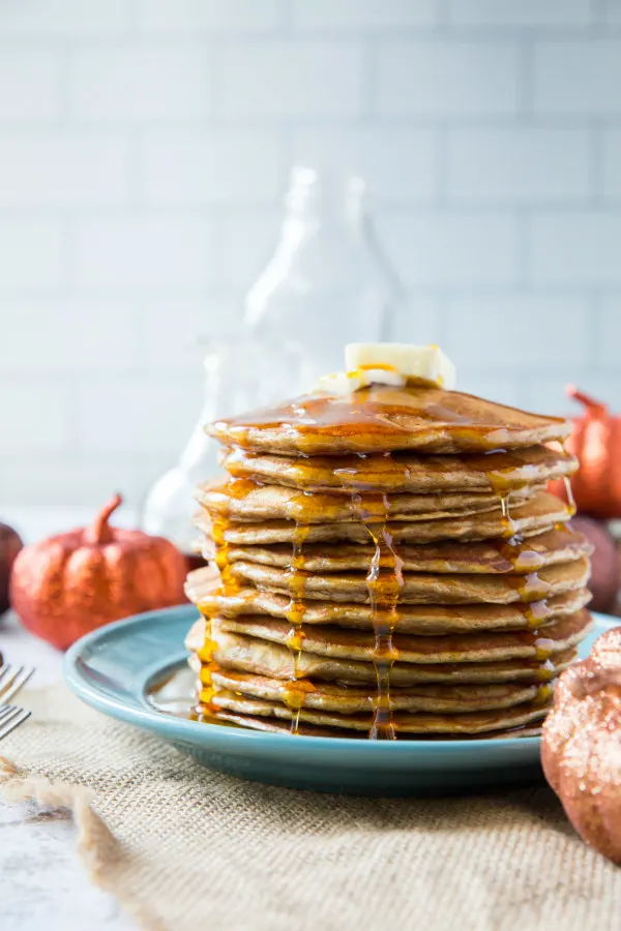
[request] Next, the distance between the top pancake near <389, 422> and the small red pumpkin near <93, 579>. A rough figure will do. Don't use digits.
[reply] Two hundred twenty-five millimetres.
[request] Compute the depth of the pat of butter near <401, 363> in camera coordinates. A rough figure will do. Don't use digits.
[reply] Five hundred seventy-two millimetres.
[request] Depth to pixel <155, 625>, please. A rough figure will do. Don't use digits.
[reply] Six hundred sixty-eight millimetres.
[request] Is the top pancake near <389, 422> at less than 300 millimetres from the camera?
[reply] Nope.
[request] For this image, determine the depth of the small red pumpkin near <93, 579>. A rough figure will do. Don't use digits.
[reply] Seven hundred nine millimetres.
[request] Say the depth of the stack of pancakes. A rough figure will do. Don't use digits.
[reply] Five hundred nineteen millimetres.
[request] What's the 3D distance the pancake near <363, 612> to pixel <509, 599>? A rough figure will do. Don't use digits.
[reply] Forty-eight millimetres.
